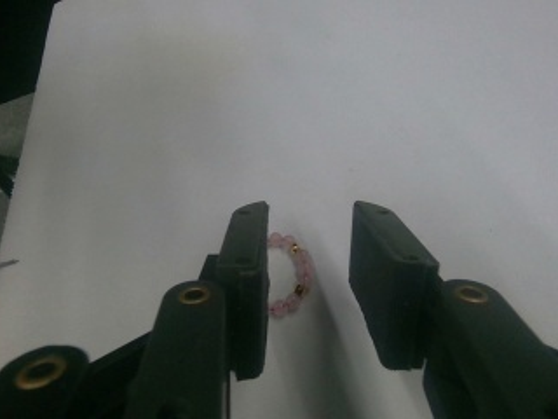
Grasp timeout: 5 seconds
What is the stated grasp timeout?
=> The stated grasp timeout is 5 seconds.
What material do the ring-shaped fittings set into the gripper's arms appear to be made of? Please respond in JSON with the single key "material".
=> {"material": "metal"}
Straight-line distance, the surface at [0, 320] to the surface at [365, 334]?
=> Best guess: 11.6 cm.
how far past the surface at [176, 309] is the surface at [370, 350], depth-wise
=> Looks like 4.4 cm.
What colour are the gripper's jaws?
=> The gripper's jaws are black.
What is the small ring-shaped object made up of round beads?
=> A beaded bracelet
